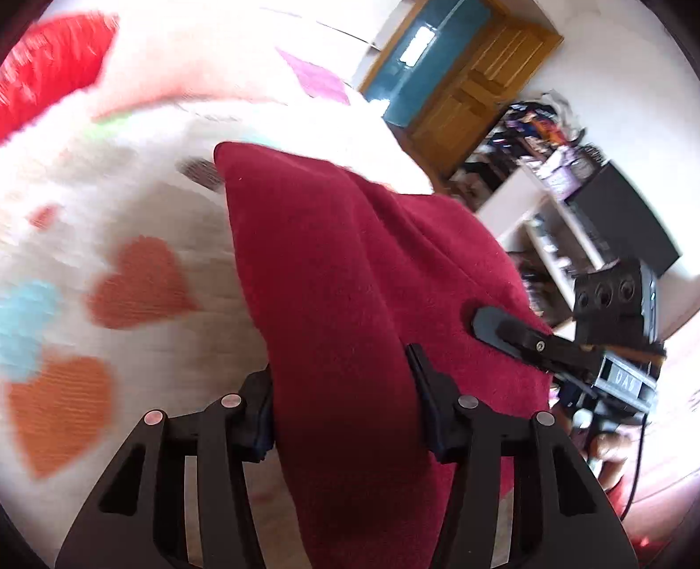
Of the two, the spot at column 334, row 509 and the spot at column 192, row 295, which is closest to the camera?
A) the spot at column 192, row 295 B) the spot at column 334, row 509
B
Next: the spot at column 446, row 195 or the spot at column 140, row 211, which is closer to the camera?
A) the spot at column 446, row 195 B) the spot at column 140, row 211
B
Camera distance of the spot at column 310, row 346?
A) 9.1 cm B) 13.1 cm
A
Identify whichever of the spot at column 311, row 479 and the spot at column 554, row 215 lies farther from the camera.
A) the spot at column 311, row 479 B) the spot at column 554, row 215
B
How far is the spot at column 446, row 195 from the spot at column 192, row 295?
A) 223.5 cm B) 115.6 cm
A
